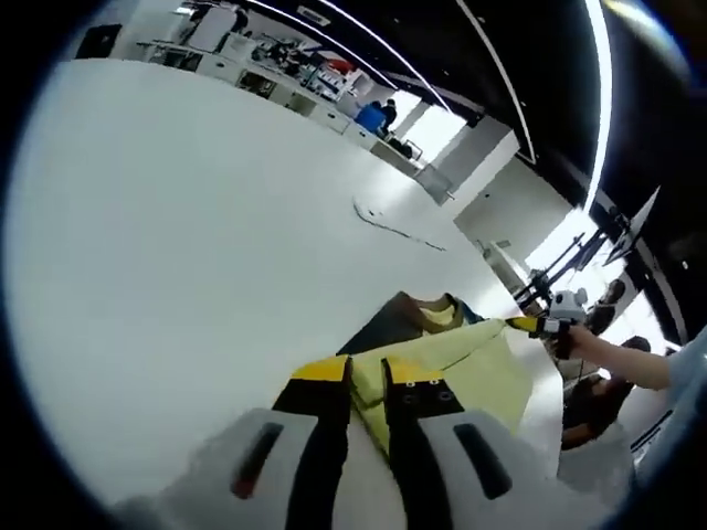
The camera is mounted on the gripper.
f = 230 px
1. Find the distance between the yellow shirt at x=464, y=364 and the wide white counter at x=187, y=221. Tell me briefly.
Estimated: 12.8 in.
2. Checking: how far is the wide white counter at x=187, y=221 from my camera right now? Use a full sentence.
The camera is 6.0 in from the wide white counter at x=187, y=221.
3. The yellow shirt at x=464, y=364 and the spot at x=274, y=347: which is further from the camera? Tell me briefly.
The yellow shirt at x=464, y=364, it's more distant.
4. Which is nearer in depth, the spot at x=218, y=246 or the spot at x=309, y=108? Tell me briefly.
The closer one is the spot at x=218, y=246.
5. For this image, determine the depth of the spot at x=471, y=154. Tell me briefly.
Depth: 148.2 in.
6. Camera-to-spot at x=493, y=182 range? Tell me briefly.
Close to 175.8 in.
